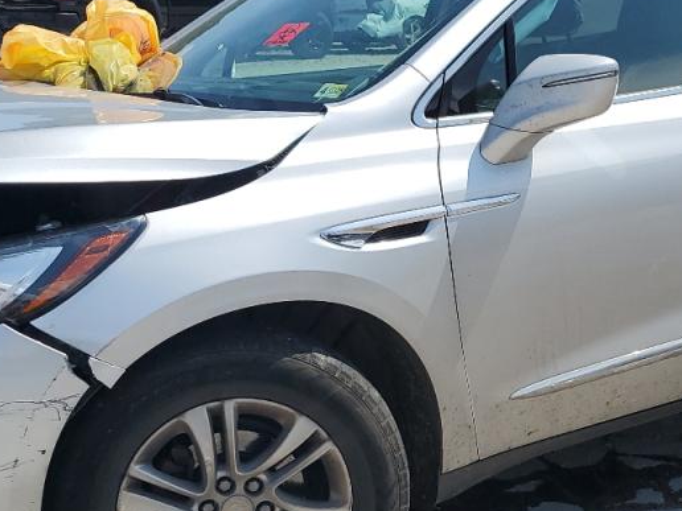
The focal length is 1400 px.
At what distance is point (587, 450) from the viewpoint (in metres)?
4.63

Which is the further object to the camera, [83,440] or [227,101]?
[227,101]

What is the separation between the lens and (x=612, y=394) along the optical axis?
12.1 feet

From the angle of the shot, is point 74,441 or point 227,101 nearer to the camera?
point 74,441

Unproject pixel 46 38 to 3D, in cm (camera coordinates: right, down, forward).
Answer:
(-87, -64, 438)

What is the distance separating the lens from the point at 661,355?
3734 millimetres

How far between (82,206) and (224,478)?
2.22 ft

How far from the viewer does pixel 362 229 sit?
326 cm

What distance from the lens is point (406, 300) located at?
3314mm

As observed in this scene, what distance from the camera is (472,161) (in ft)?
11.3

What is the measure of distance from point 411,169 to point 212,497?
902mm

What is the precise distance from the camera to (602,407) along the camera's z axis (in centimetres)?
371

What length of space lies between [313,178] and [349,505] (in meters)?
0.76

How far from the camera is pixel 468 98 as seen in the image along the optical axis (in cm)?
353

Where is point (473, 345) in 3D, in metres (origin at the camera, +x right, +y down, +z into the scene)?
(0.33, 0.22, 3.43)

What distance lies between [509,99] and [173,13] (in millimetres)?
18272

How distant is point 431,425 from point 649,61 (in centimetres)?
118

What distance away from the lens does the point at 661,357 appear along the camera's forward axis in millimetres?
3734

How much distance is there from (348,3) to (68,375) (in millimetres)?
1541

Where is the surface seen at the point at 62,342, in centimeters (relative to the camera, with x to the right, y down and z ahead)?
(-57, 18, 299)
